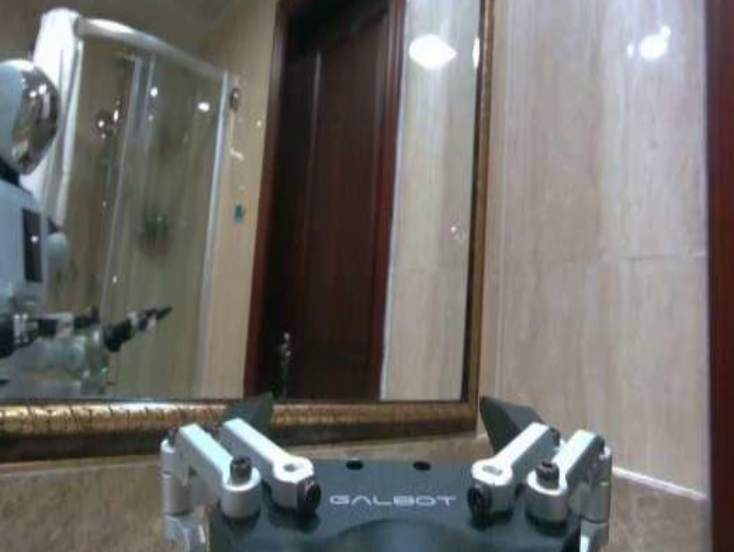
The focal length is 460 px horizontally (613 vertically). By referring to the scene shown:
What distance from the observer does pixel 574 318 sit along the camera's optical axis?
0.910m

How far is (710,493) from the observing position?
712 millimetres

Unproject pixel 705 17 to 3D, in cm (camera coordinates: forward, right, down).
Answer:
(78.6, 57.9, -33.2)

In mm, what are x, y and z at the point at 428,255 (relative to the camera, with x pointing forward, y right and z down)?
(1173, 154, -40)

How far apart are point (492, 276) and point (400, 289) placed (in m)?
0.271

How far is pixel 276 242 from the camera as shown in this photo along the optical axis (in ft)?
5.605

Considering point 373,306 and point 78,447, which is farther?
point 373,306

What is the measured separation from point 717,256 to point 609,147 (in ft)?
0.809

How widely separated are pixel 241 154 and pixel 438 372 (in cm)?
109.8

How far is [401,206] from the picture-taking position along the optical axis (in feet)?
4.068

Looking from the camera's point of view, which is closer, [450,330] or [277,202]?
[450,330]

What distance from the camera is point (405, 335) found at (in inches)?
46.87

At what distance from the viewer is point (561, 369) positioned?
36.07 inches

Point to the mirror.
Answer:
(179, 154)

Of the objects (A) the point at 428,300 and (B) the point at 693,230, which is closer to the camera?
(B) the point at 693,230

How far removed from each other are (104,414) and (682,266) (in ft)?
2.864

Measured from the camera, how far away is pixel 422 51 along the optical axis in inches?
48.49

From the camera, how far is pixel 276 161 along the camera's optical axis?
173.2 centimetres
